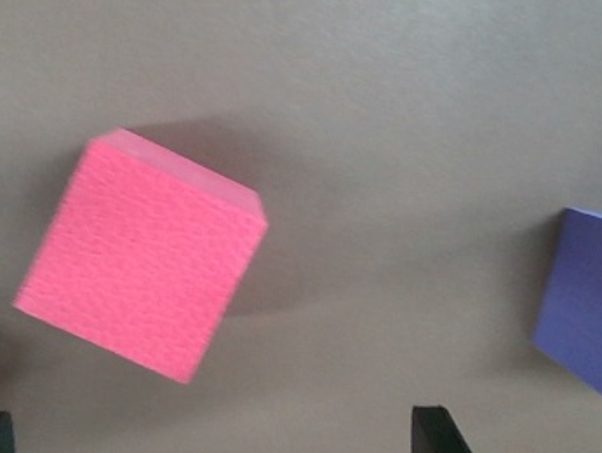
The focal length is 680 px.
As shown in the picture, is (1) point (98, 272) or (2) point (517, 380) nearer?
(1) point (98, 272)

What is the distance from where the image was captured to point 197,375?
0.28m

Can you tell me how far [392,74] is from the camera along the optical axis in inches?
10.55

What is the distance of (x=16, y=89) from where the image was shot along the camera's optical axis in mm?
252

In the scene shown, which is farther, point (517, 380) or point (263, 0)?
point (517, 380)

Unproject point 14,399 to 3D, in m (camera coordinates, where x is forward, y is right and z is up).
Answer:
(0.277, -0.119, -0.072)

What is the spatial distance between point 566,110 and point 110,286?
0.19m

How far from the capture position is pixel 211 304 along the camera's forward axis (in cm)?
21.5

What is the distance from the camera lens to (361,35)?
10.38 inches

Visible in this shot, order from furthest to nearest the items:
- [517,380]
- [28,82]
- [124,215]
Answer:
[517,380] > [28,82] > [124,215]

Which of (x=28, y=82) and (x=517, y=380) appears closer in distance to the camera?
(x=28, y=82)

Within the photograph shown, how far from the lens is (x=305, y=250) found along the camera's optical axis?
0.28 meters

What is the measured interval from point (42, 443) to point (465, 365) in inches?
7.14

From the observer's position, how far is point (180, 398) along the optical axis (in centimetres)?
28.5

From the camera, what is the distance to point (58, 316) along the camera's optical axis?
8.28 inches

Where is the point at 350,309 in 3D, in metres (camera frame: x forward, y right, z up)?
(0.285, 0.020, -0.034)

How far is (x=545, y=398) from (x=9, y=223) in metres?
0.24

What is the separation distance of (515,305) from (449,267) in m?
0.03

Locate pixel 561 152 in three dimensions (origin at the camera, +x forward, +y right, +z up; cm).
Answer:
(28.3, 10.7, 3.1)

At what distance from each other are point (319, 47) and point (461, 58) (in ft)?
0.19

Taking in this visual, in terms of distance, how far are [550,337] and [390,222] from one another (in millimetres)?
80

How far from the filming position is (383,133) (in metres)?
0.27

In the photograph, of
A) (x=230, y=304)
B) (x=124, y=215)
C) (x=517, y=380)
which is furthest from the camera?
(x=517, y=380)
